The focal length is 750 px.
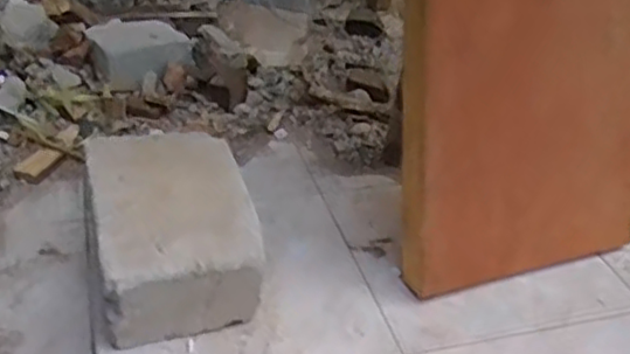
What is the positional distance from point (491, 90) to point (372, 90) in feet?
1.946

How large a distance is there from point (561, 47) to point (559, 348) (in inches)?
17.13

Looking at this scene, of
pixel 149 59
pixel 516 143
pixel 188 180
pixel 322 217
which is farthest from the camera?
pixel 149 59

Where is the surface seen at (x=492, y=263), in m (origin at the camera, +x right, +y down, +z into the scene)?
(0.282, 0.137, 1.191)

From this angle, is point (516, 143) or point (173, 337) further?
point (516, 143)

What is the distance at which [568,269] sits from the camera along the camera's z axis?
122.4 cm

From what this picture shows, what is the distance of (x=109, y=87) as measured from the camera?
1.621 meters

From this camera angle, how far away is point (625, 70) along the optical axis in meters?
1.171

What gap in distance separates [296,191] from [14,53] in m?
0.706

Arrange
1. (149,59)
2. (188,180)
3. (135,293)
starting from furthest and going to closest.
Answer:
(149,59)
(188,180)
(135,293)

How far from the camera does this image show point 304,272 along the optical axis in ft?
3.836

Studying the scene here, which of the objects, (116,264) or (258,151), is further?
(258,151)

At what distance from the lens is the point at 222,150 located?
1.075 m

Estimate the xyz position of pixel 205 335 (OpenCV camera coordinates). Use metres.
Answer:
(-0.132, 0.192, 0.914)

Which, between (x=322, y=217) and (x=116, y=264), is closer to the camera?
(x=116, y=264)

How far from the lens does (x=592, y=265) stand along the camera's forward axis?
123.9cm

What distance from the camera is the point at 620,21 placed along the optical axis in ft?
3.642

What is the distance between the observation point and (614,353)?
3.496ft

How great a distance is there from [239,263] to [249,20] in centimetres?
135.7

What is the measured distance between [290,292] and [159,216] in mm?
266

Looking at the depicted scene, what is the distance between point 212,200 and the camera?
38.07 inches

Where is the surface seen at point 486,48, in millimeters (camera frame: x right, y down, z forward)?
(245, -184, 1071)

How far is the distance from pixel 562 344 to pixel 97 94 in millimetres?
1043
